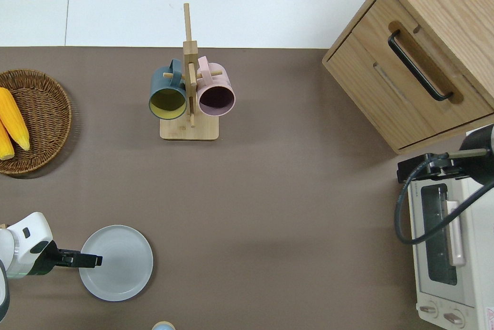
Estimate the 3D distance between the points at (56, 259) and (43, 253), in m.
0.03
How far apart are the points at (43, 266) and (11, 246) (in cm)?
8.7
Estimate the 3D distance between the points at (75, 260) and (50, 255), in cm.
4.8
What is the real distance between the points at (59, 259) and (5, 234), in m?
0.12
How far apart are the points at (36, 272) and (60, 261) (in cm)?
4.7
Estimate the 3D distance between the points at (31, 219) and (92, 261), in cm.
16.0
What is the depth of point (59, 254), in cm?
66.4
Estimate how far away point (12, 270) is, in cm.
57.6
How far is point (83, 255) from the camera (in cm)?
67.6
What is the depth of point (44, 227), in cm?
59.7
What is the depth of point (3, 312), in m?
0.50
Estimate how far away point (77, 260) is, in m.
0.66
